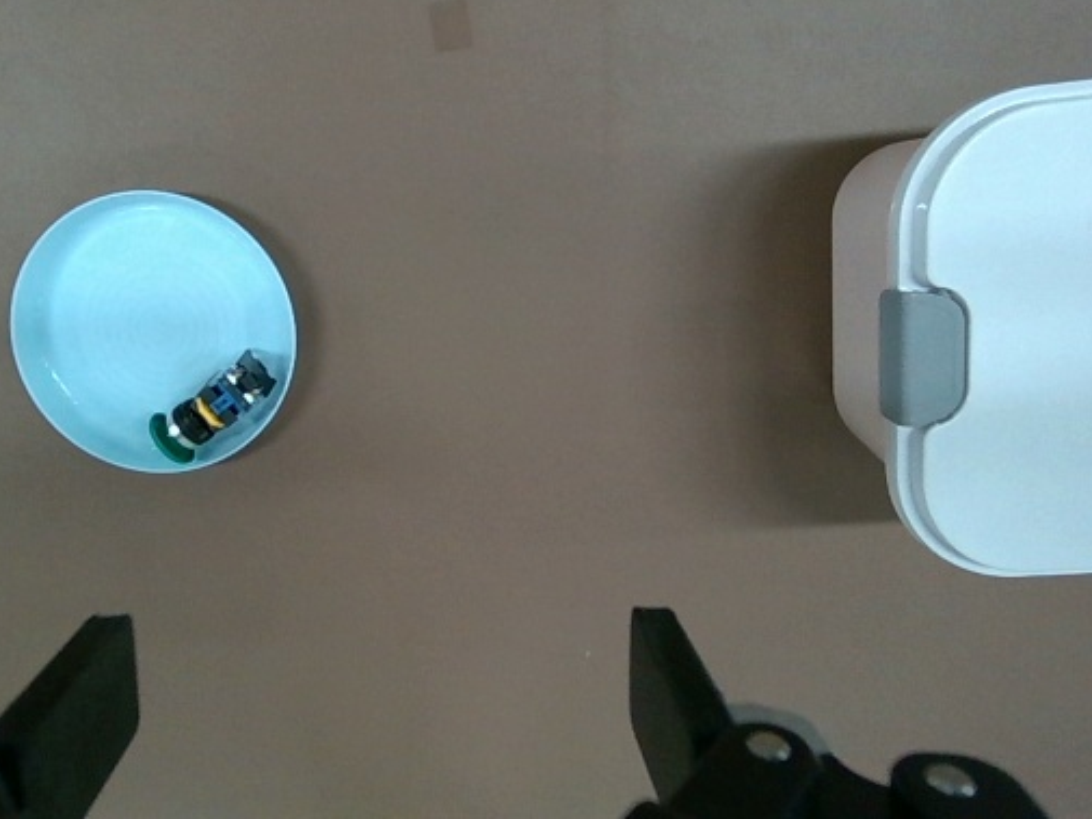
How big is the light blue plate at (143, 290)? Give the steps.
Real span ≈ 18.3 cm
Edges: (11, 331), (295, 331)
Apparent span = 295 - 11 = 284 px
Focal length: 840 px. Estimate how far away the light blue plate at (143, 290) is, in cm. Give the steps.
Distance = focal length * real span / apparent span = 840 * 18.3 / 284 = 54.1 cm
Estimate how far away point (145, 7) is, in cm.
51.6
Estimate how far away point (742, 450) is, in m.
0.555
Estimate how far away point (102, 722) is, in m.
0.135
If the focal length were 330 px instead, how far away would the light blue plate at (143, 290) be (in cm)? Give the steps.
Distance = focal length * real span / apparent span = 330 * 18.3 / 284 = 21.3 cm
